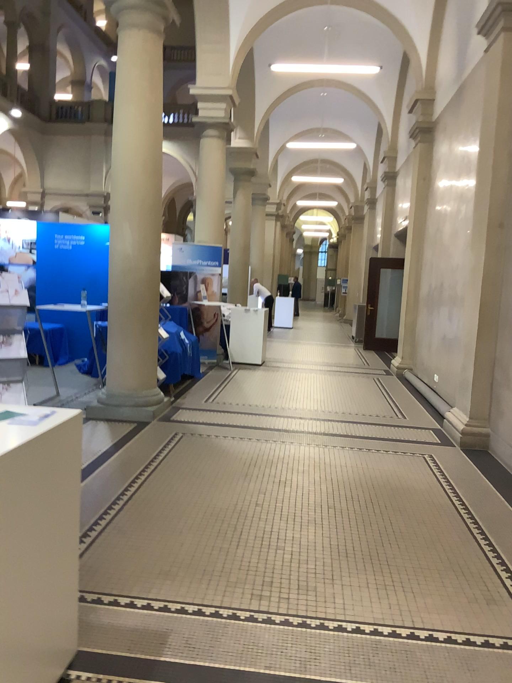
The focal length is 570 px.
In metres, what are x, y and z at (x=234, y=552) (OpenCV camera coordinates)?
(-0.11, 1.21, 3.15)

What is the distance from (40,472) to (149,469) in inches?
103

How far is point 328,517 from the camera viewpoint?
367 cm

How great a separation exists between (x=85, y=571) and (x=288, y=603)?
1.01m

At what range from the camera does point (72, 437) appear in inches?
79.6

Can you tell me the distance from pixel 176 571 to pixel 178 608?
33 cm

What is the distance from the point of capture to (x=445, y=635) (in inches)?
98.6

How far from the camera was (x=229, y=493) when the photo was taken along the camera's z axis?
158 inches

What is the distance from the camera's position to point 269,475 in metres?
4.41

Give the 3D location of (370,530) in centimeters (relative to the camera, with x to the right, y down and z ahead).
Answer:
(71, 121, 350)

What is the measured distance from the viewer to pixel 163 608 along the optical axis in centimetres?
257

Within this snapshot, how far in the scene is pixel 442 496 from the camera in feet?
13.4

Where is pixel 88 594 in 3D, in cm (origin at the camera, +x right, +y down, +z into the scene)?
(-77, 120, 262)

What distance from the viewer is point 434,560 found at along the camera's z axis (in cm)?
317

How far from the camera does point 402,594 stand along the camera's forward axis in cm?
281
